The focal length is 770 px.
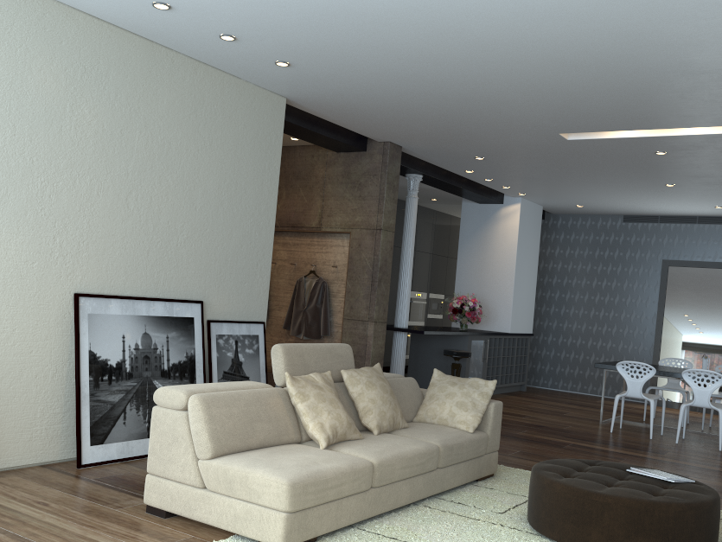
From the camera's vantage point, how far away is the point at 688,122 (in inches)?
256

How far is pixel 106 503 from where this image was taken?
429 centimetres

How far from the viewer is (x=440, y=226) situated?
14297 millimetres

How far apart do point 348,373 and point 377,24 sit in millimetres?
2249

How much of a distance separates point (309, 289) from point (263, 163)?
2.47 meters

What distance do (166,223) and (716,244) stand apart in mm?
9111

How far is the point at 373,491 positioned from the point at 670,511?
1.57 metres

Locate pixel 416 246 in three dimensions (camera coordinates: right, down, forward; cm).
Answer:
(98, -43, 1357)

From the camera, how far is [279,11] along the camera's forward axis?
4782 millimetres

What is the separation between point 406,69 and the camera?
573cm

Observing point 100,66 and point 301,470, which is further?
point 100,66

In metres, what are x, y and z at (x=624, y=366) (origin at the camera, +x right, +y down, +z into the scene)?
(2.96, 1.07, 8.57)

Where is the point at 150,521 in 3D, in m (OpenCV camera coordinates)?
(-1.11, 1.32, 4.03)

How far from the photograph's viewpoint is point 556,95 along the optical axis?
6057 millimetres

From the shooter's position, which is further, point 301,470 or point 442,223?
point 442,223

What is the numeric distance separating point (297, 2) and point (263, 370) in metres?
3.27

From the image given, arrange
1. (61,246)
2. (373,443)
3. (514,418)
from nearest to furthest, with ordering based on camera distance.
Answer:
(373,443), (61,246), (514,418)

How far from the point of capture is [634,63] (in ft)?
16.9

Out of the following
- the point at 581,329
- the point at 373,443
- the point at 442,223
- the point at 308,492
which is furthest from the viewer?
the point at 442,223

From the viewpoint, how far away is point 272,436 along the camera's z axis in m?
4.33

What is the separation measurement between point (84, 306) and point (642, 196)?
7949 millimetres

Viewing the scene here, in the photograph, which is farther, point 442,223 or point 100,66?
point 442,223

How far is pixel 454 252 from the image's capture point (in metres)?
14.8
